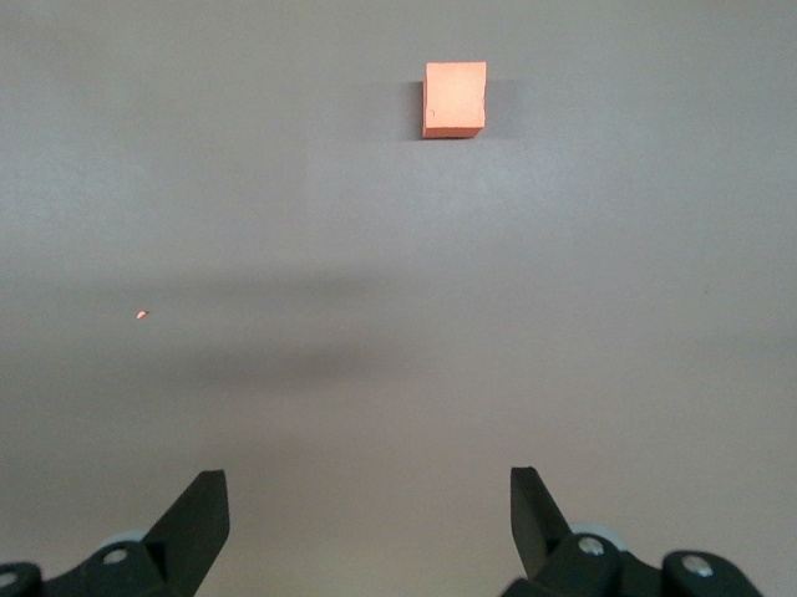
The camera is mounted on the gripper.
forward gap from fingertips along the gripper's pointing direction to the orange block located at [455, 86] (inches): 14.1
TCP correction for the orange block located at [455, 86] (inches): right 2.7; up 9.5
